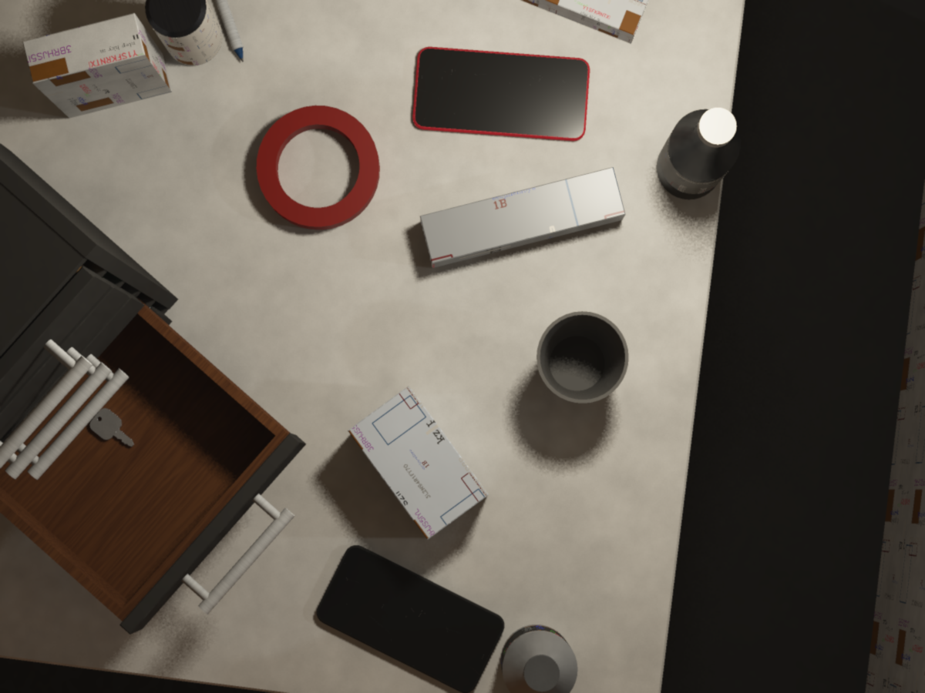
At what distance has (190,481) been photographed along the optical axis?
75.28 inches

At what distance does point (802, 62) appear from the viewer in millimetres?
2854

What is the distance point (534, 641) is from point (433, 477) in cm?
17.0

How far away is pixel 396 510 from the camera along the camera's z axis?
6.605 ft

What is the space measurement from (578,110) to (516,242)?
14.0 centimetres

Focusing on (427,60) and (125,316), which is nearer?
(125,316)

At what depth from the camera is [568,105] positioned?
202.9cm

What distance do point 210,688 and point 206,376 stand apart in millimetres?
979

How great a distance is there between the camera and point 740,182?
9.330 ft

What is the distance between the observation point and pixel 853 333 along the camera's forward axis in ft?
9.289

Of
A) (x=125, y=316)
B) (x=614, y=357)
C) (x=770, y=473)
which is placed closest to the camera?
(x=125, y=316)

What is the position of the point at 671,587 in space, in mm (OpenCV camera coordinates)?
(189, 218, 2009)

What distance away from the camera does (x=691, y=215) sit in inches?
79.94

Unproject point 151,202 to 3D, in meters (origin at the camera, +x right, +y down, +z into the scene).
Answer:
(-0.285, -0.132, 2.031)

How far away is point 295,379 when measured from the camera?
202.1 cm

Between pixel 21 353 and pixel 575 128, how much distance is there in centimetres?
64.3

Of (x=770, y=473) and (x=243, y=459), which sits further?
(x=770, y=473)
